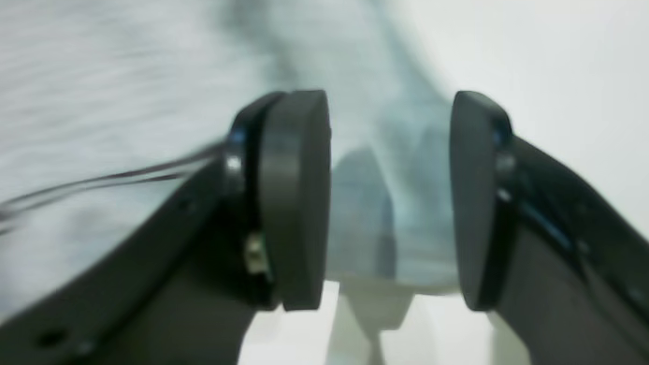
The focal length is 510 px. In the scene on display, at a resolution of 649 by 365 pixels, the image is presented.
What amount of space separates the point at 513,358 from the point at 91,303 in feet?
0.373

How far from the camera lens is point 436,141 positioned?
15.5cm

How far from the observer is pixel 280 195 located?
87 mm

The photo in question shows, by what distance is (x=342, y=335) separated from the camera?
0.159 meters

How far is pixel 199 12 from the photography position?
188mm

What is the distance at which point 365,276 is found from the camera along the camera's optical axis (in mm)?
159

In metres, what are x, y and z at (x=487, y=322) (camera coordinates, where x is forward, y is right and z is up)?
(0.144, 0.047, -0.041)

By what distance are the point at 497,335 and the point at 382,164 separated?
0.061 metres

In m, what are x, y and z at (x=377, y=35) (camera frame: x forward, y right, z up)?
(0.165, 0.018, 0.048)

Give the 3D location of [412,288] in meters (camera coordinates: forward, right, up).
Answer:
(0.154, 0.027, -0.032)

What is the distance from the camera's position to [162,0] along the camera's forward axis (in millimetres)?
193

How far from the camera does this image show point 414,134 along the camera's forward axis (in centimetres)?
15.7

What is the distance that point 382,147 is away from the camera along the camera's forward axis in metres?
0.160

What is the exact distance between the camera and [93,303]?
0.068 metres

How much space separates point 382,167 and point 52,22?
0.136m
